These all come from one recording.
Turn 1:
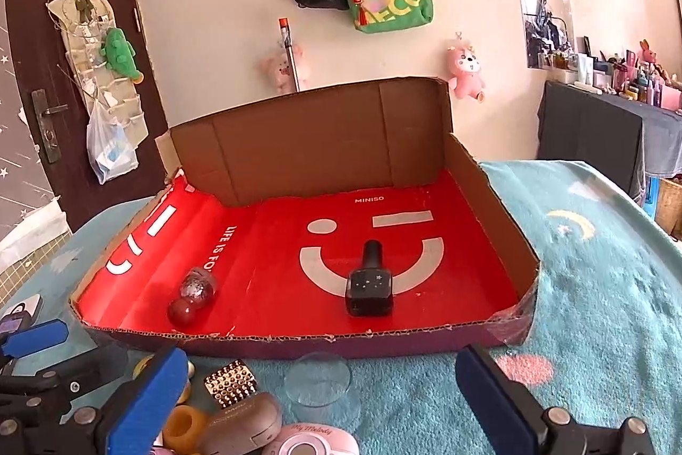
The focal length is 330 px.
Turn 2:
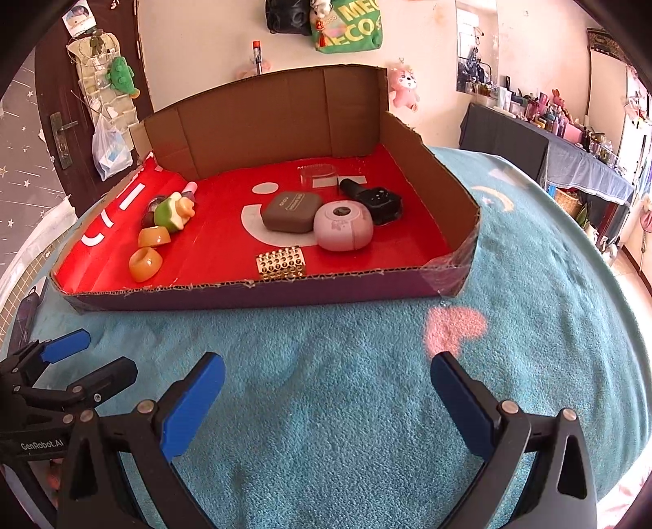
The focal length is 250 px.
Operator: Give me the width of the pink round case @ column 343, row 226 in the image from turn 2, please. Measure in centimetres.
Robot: 4.6 centimetres
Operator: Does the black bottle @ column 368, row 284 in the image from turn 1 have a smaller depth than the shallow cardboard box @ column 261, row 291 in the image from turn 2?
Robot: Nope
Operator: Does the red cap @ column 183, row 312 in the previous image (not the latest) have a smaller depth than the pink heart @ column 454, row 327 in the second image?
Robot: Nope
